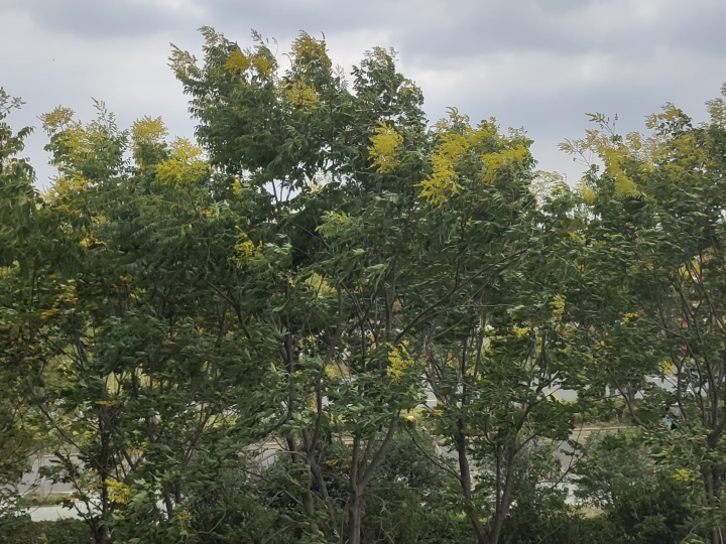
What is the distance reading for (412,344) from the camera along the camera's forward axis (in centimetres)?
475

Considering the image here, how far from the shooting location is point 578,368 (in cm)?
522

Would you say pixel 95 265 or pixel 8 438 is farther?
pixel 8 438

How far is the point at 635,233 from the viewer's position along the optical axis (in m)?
4.96

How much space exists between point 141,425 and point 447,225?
3.21m

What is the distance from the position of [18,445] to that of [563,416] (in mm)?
4806

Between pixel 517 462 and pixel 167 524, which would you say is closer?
pixel 167 524

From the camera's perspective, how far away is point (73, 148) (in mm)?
5012

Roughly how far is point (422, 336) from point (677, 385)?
2.45m

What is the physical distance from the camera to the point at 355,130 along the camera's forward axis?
14.1ft

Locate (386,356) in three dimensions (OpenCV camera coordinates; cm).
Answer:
(14, 51, 408)

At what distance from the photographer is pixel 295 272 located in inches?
174

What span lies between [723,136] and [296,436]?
3923 mm

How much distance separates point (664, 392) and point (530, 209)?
2.50 m

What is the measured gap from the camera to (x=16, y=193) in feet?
13.9

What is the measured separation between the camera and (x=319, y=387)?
3921mm

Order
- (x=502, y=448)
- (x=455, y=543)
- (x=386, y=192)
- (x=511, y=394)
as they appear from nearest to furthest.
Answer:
(x=386, y=192)
(x=511, y=394)
(x=502, y=448)
(x=455, y=543)

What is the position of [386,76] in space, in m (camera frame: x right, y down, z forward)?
(0.16, -1.28, 4.44)

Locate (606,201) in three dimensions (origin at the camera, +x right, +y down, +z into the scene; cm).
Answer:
(191, -55, 523)

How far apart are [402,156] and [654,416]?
126 inches

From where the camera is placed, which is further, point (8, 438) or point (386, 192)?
point (8, 438)

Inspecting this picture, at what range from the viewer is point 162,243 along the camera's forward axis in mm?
3841

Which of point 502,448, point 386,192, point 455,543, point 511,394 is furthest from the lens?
point 455,543
